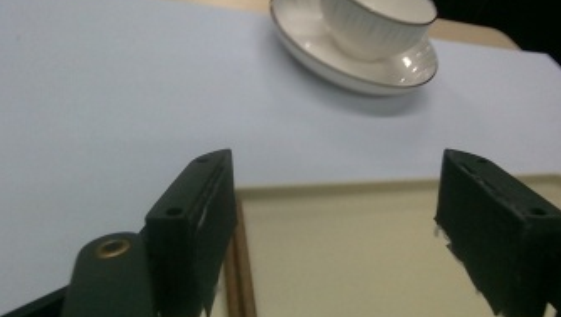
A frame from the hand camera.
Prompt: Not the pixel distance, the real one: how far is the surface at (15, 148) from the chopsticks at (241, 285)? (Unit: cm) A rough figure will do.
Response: 16 centimeters

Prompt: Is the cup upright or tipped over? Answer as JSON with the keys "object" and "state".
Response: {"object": "cup", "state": "upright"}

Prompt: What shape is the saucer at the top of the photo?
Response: Round

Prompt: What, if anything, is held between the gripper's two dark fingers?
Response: Nothing is held between the gripper's fingers.

